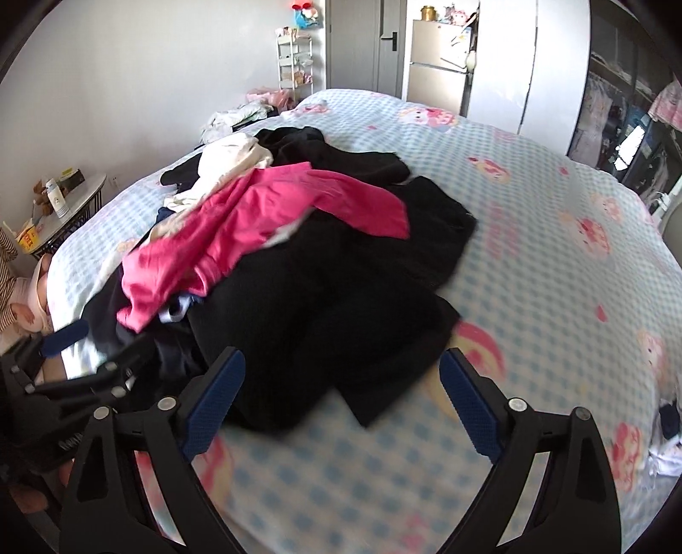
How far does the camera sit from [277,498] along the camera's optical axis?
15.1 cm

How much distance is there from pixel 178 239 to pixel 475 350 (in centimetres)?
35.9

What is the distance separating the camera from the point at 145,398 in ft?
0.612

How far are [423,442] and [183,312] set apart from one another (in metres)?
0.284

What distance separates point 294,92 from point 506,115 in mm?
1782

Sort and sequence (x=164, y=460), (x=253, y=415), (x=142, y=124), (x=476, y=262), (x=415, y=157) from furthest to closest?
1. (x=142, y=124)
2. (x=415, y=157)
3. (x=476, y=262)
4. (x=253, y=415)
5. (x=164, y=460)

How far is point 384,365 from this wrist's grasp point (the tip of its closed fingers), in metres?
0.127

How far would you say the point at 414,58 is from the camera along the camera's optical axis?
4.545 feet

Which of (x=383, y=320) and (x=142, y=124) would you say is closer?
(x=383, y=320)

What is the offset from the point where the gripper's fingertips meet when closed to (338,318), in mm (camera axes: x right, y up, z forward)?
(-2, -4, 136)

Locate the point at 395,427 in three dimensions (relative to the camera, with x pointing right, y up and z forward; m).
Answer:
(0.053, -0.140, 0.215)

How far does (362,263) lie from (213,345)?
199mm

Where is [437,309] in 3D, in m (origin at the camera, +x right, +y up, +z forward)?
(0.111, -0.035, 0.281)

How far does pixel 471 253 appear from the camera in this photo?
384 millimetres

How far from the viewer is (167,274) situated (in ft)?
0.759

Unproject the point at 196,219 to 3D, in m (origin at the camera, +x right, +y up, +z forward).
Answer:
(-0.165, 0.068, 0.264)

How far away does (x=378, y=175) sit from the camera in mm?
475

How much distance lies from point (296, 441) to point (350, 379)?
0.079 meters

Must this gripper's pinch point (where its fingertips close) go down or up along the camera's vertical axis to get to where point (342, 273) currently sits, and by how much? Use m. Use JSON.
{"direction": "up", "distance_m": 0.042}

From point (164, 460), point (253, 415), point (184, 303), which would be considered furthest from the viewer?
point (184, 303)

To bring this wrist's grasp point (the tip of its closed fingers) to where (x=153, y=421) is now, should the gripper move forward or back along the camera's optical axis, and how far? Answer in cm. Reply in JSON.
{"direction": "back", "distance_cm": 7.1}

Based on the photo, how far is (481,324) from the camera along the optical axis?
0.298 meters

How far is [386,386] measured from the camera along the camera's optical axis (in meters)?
0.229

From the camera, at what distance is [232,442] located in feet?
0.602

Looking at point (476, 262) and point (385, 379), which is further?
point (476, 262)

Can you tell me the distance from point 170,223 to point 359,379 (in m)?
0.271

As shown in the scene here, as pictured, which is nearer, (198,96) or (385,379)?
(385,379)
